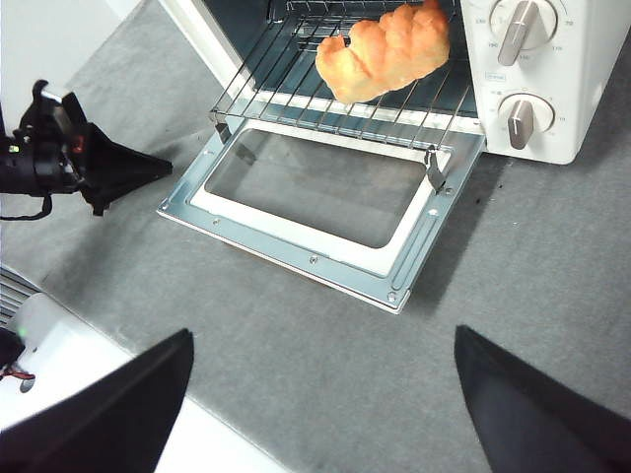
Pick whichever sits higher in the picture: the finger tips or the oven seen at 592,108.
The oven seen at 592,108.
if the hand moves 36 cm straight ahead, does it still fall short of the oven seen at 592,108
No.
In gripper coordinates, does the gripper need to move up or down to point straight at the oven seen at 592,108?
Up.
